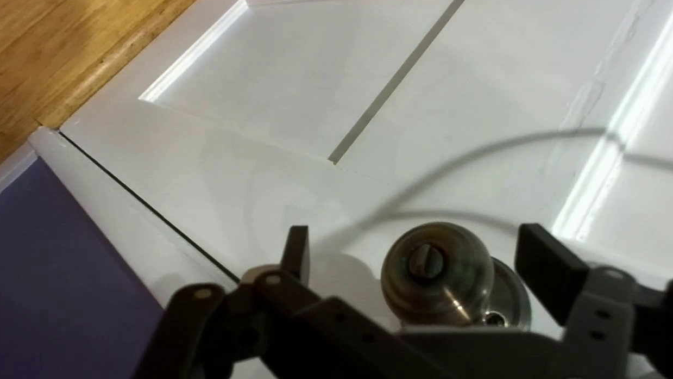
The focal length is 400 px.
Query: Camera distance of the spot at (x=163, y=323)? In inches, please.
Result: About 3.8 in
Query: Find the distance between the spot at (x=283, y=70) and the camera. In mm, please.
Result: About 529 mm
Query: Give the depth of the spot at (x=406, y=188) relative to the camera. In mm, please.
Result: About 292 mm
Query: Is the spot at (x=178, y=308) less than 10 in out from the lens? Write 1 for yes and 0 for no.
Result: 1
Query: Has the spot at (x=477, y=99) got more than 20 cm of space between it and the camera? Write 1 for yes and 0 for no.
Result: 1
